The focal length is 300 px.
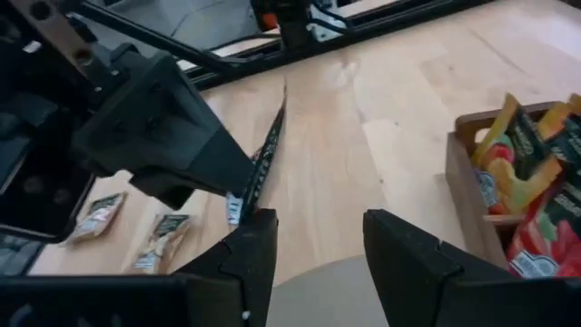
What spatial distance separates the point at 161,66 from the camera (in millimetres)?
138

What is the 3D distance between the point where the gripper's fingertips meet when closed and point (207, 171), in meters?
0.06

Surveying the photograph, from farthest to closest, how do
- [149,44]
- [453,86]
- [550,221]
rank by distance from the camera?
[149,44], [453,86], [550,221]

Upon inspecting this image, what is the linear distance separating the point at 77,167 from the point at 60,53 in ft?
0.22

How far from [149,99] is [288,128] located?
268mm

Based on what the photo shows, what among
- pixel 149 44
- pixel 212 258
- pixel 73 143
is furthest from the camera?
pixel 149 44

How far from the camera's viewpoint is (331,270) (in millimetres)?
238

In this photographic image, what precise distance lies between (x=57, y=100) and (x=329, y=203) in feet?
0.73

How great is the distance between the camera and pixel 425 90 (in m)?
0.36

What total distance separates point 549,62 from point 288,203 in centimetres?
33.3

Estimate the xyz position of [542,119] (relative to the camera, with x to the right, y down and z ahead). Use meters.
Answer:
(0.172, -0.031, 0.200)

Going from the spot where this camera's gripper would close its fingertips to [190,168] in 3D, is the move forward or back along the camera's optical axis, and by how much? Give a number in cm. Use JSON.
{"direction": "forward", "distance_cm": 2.7}

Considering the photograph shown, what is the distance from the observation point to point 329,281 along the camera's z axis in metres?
0.23

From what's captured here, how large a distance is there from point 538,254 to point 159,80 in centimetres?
21.2

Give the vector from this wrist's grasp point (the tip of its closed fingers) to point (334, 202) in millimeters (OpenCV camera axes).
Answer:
(31, 18, 178)

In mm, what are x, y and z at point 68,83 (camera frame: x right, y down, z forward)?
(-97, -36, 127)

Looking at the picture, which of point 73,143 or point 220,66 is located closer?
point 73,143

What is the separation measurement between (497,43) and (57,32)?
46.8 cm

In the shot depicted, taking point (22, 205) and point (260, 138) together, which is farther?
point (260, 138)

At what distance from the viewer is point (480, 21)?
1.436 ft

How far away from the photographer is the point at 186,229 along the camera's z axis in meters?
0.32

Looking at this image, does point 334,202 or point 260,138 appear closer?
point 334,202

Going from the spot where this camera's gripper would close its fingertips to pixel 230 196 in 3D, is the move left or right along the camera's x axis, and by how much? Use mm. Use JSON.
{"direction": "left", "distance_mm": 40}

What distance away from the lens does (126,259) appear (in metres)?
0.32

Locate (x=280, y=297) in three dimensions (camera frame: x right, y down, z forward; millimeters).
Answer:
(-10, 107, 236)

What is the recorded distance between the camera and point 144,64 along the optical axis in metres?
0.14

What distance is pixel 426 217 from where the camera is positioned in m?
0.24
